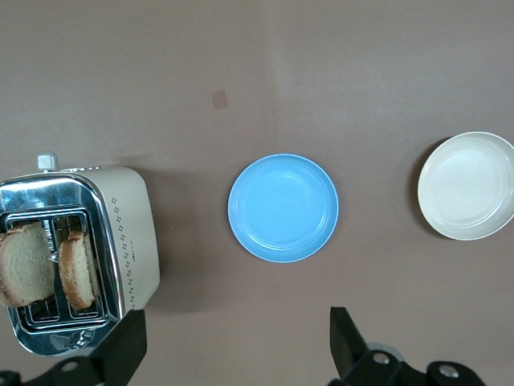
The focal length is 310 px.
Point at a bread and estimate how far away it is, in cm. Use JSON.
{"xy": [27, 275], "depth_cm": 39.4}
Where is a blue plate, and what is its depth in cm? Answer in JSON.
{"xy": [283, 200], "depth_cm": 57.6}
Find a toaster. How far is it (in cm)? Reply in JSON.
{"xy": [102, 203], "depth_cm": 40.1}
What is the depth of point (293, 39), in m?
0.543
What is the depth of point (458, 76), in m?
0.556
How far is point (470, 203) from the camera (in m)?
0.572
